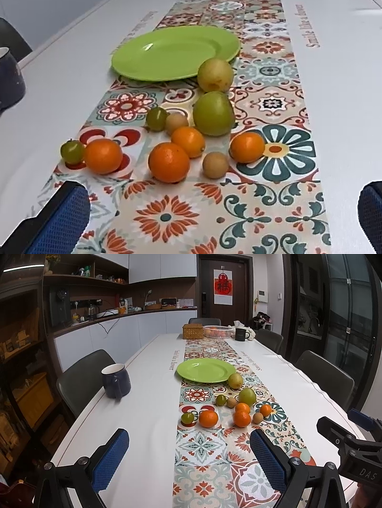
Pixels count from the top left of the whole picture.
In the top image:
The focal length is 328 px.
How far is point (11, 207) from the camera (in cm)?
28.0
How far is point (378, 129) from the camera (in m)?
0.355
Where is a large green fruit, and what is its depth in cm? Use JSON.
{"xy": [213, 112], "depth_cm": 34.9}
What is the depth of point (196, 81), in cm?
48.8
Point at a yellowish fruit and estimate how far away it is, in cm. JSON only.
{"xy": [216, 74], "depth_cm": 42.7}
